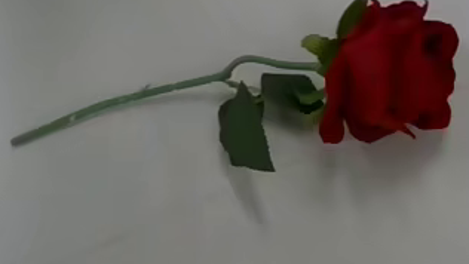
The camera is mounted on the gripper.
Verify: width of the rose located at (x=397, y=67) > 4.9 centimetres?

Yes

